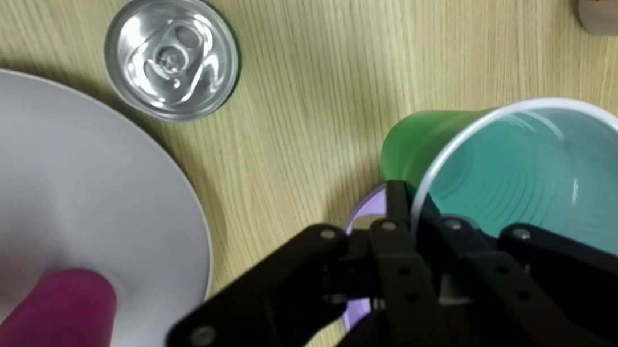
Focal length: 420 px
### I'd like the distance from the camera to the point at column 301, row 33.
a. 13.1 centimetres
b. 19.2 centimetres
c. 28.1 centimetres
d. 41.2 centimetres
c

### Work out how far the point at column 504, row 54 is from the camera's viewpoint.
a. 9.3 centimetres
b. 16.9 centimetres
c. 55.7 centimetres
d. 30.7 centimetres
d

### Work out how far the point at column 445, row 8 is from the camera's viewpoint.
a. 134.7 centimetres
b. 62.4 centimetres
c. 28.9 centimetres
c

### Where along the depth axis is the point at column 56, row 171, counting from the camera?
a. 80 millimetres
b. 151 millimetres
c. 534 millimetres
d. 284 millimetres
d

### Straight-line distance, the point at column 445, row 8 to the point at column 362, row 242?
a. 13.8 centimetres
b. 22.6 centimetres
b

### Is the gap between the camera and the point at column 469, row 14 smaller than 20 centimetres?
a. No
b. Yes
a

